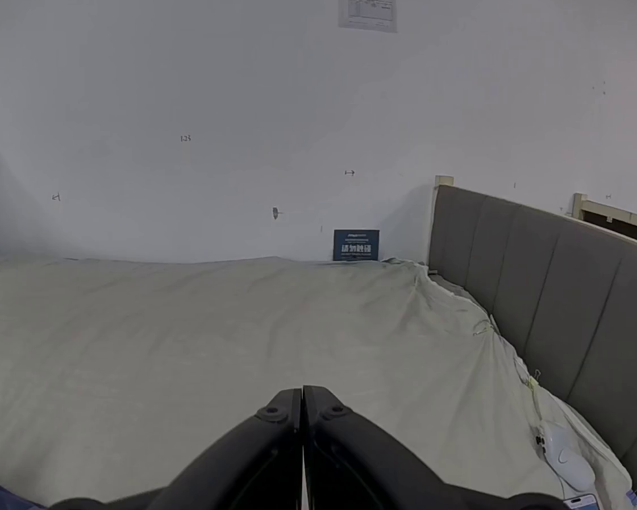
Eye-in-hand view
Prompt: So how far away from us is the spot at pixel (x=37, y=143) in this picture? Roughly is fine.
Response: I'd say 1.01 m.

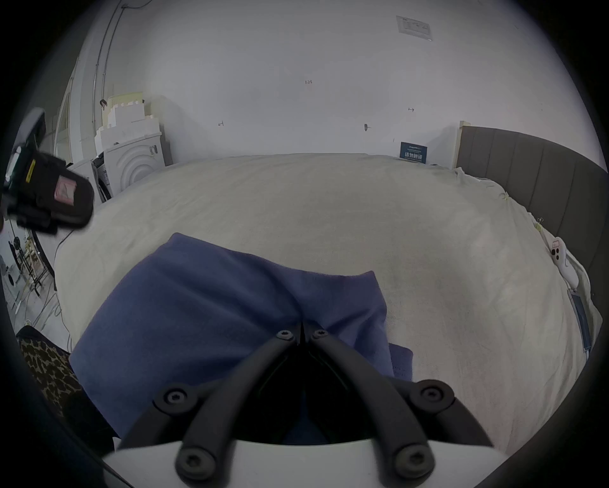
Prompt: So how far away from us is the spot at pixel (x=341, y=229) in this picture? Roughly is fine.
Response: I'd say 0.25 m.

